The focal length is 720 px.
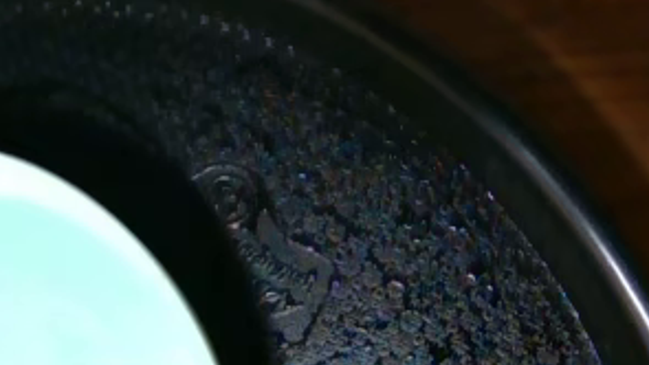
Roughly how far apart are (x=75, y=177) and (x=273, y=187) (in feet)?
0.198

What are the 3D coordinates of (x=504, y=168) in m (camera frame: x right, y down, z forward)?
(0.040, -0.003, 0.169)

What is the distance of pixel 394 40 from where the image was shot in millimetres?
170

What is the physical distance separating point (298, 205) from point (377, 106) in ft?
0.106

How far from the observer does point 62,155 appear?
0.669ft

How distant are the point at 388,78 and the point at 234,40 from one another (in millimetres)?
43

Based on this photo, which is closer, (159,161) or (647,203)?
(647,203)

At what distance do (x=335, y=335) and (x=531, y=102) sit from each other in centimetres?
7.5

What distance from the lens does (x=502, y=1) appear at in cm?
18.2

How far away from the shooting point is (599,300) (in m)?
0.165

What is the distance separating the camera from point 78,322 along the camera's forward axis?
201 millimetres

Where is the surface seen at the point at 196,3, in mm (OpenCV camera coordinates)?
(-34, -47, 190)

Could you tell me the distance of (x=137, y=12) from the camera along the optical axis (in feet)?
0.642

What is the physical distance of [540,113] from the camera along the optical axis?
0.180 meters

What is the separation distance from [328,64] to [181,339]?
84 mm

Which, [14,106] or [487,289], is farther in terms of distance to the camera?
[14,106]

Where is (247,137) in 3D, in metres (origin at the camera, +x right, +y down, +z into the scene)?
(-0.021, -0.012, 0.192)

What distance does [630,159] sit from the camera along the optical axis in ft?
0.577

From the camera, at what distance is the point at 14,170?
0.635ft

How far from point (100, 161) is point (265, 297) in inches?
2.45

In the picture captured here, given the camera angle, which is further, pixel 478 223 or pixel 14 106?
pixel 14 106
